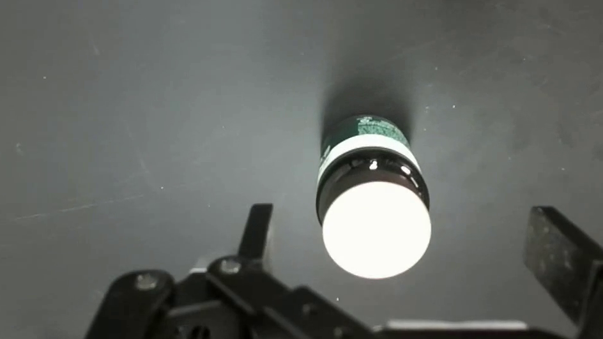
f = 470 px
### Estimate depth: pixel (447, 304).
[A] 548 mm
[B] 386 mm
B

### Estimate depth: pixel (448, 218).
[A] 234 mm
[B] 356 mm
B

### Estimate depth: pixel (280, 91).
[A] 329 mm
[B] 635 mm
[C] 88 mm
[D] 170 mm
A

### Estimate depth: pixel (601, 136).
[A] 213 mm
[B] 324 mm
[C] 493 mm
B

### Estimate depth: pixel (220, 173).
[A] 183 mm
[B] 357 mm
B

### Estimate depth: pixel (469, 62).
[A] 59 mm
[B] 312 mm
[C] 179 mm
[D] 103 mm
B

